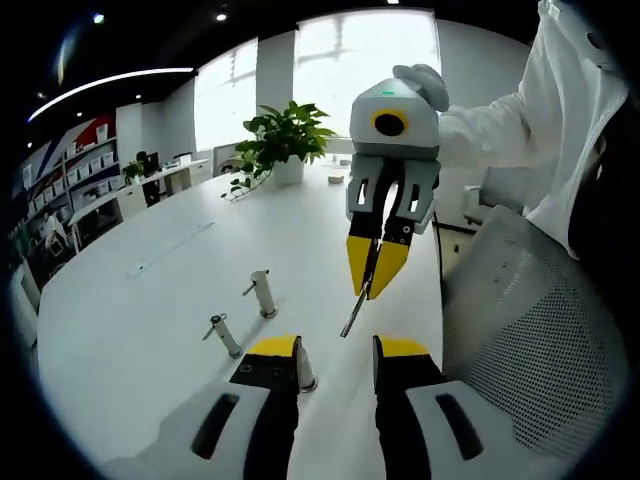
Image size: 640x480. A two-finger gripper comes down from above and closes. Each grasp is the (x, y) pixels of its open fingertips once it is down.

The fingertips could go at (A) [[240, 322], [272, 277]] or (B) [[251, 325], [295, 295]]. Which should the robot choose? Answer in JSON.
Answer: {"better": "A", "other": "misses"}

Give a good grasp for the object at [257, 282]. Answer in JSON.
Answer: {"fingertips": [[249, 296], [275, 292]]}

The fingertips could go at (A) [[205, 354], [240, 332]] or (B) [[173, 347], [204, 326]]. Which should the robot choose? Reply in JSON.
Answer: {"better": "A", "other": "misses"}

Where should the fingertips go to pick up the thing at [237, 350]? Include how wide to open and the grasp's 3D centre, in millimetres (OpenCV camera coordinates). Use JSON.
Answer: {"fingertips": [[196, 354], [246, 327]], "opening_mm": 68, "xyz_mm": [-120, 104, 186]}

